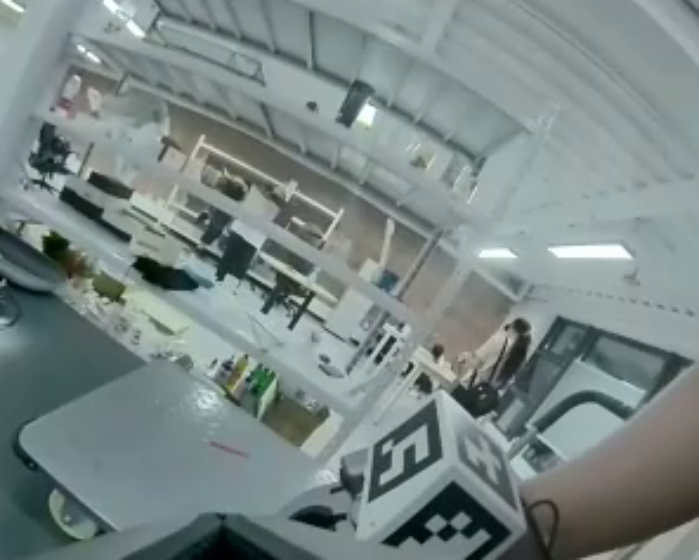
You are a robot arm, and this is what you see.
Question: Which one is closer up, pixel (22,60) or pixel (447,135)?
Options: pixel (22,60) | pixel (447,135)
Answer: pixel (22,60)

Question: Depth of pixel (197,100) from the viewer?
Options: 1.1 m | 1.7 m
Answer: 1.7 m

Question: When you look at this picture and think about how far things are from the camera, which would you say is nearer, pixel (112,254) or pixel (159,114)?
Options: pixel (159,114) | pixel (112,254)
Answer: pixel (112,254)

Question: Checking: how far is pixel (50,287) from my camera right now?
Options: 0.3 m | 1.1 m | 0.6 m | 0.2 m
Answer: 1.1 m

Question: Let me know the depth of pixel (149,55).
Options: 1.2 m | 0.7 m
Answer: 1.2 m

